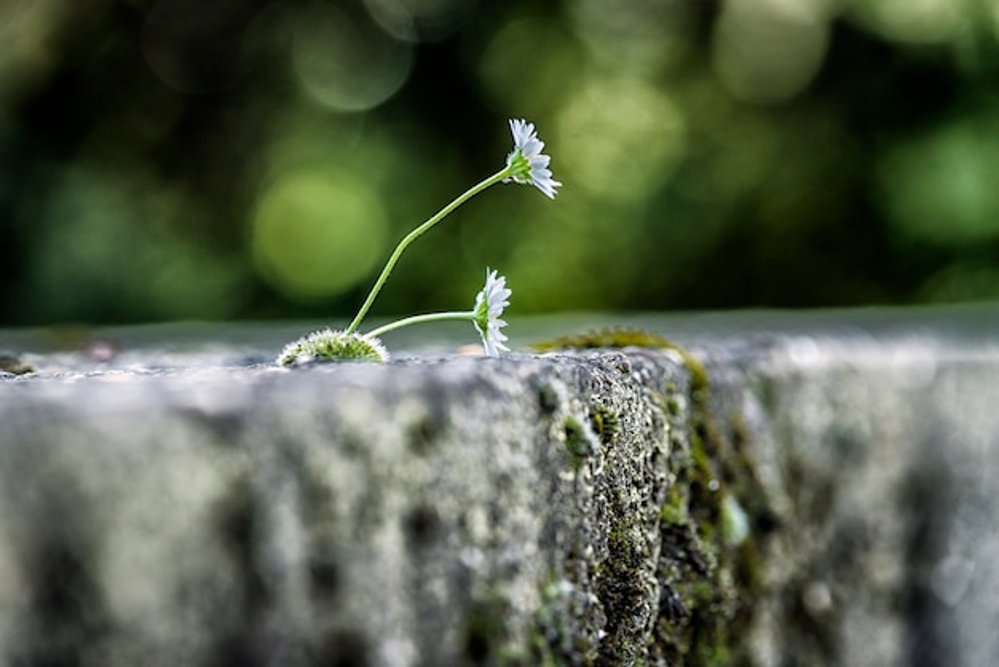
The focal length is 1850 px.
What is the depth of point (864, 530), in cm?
57.0
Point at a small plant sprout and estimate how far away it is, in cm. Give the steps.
Location: (485, 299)
Edge pixels: (278, 363), (549, 161)
Size in pixels = √((549 - 278)² + (363 - 161)²) = 338 px
Physical size ≈ 7.9 cm
Distance = focal length · physical size / size in pixels = 1850 · 7.9 / 338 = 43.2 cm
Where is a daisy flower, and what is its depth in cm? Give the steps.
Location: (492, 313)
Edge pixels: (490, 356), (492, 272)
Size in pixels = √((492 - 490)² + (356 - 272)²) = 84 px
Physical size ≈ 2.0 cm
Distance = focal length · physical size / size in pixels = 1850 · 2.0 / 84 = 44.0 cm
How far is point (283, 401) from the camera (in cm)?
33.5
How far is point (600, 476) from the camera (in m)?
0.399
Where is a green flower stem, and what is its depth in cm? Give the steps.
Location: (414, 236)
Edge pixels: (345, 332), (506, 166)
Size in pixels = √((506 - 345)² + (332 - 166)²) = 231 px
Physical size ≈ 5.7 cm
Distance = focal length · physical size / size in pixels = 1850 · 5.7 / 231 = 45.6 cm
